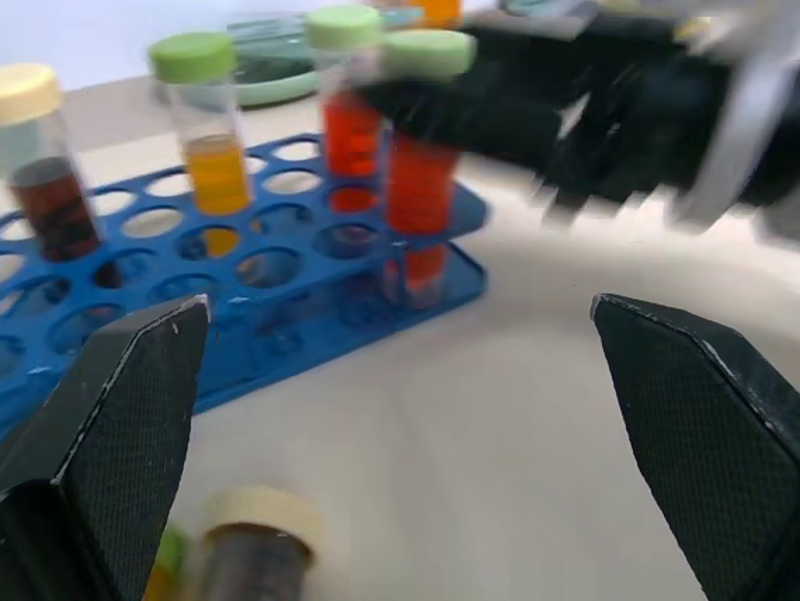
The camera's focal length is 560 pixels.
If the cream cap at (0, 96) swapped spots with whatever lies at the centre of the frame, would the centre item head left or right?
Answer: left
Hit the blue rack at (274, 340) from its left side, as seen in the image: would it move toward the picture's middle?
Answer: yes
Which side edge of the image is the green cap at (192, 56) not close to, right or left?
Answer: right
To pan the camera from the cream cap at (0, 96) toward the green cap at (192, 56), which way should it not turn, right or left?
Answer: left
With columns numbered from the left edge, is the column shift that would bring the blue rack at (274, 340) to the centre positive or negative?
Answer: positive
